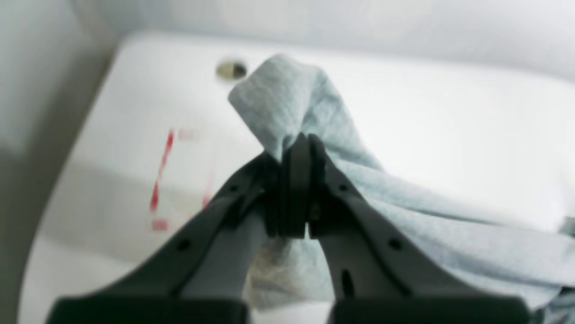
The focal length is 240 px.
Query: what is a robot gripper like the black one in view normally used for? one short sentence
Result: It's used to grasp, hold and move objects.
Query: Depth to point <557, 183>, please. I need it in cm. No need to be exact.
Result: 38 centimetres
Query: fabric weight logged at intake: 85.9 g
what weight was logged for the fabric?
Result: 85.9 g
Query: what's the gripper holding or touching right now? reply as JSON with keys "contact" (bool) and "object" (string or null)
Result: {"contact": true, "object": "light blue-grey cloth"}
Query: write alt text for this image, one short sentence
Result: A black gripper over a white tabletop with a crumpled pale blue-grey fabric between its fingers.
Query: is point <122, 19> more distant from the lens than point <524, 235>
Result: yep
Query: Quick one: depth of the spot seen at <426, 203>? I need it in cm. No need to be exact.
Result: 36 centimetres
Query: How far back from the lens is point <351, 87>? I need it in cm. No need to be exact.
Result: 49 centimetres
